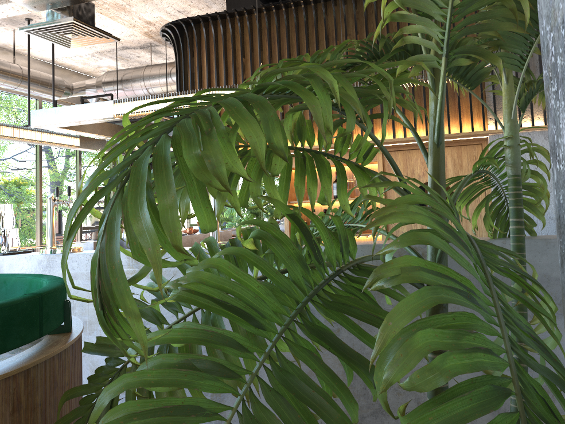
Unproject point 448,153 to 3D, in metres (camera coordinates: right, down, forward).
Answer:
(1.66, -0.58, 4.93)

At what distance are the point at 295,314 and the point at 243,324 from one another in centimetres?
15

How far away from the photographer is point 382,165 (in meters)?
5.15

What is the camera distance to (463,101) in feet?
14.6

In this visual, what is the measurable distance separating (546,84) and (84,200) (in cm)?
89

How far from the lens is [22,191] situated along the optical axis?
9370mm

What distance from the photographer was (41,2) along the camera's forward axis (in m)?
4.48

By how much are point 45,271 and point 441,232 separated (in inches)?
149

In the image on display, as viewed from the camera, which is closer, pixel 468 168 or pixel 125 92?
pixel 468 168

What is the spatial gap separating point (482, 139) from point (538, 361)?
7.94ft

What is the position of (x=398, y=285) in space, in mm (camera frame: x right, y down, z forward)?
(363, 229, 1585)

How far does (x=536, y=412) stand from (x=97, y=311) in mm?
783

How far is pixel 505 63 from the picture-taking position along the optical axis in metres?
2.17

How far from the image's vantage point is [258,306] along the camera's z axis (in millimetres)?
1354

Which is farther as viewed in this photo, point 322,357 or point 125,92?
point 125,92

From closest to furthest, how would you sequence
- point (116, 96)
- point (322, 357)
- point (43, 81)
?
point (322, 357) → point (43, 81) → point (116, 96)

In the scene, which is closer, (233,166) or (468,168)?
(233,166)

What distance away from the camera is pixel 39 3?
4487mm

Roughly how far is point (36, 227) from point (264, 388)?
31.0 ft

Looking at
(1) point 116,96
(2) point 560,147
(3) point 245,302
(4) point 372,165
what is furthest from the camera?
(1) point 116,96

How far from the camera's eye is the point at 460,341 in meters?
0.87

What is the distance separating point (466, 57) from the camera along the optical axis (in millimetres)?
2249

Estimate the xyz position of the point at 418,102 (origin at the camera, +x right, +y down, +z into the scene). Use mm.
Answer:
(1259, -1009, 4583)
